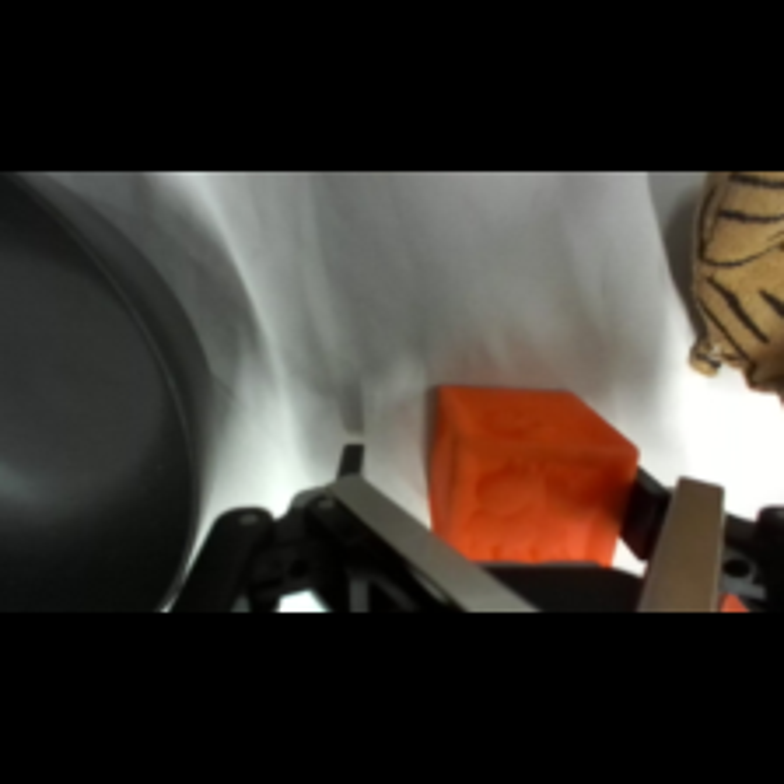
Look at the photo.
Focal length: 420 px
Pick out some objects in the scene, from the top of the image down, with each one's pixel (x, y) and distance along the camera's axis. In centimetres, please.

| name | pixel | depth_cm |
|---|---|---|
| tiger plush toy | [740, 232] | 11.8 |
| black pan | [103, 397] | 17.3 |

